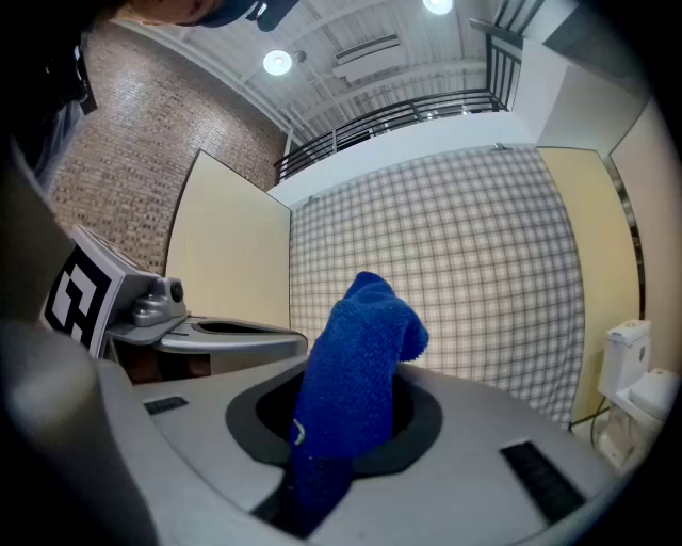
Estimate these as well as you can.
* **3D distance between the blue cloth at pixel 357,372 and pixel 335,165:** 2357 mm
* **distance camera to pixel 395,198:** 872 mm
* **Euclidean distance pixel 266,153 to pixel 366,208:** 3365 mm
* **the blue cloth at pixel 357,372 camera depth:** 65 mm
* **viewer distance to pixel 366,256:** 933 mm
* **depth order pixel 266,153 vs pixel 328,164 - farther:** pixel 266,153
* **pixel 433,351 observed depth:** 683 mm
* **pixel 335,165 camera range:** 1907 mm
